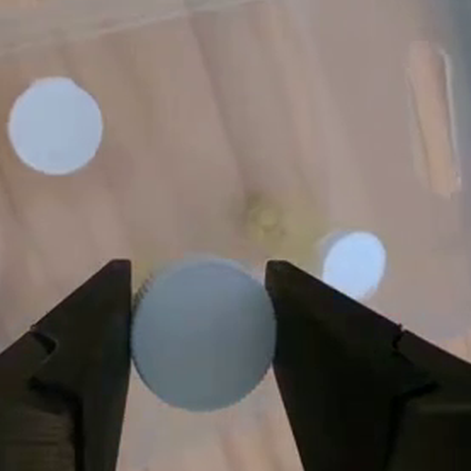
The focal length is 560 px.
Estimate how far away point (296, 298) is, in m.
0.089
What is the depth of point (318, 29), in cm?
24.6
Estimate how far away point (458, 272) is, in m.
0.293
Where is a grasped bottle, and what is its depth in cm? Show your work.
Location: (204, 332)
Edges: (203, 259), (203, 410)
Size in pixels = 410 - 259 = 151 px
Physical size ≈ 2.5 cm
Distance from the camera = focal length × physical size / size in pixels = 560 × 2.5 / 151 = 9.3 cm
